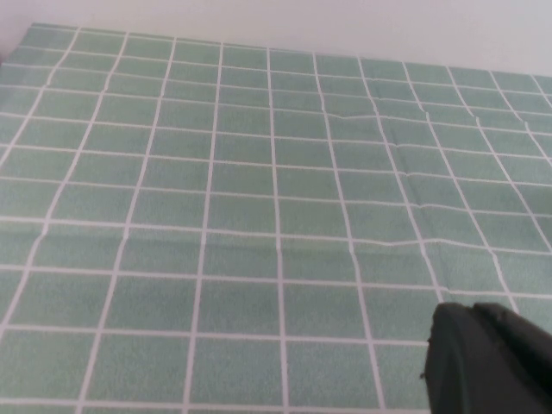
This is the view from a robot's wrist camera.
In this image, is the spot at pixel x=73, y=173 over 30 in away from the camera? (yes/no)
No
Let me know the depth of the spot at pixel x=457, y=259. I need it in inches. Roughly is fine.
16
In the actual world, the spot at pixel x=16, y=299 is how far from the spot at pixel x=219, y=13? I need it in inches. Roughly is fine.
18
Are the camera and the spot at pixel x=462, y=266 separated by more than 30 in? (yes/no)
No
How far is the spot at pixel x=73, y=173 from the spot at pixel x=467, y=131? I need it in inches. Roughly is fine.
16
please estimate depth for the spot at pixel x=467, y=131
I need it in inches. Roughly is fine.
23
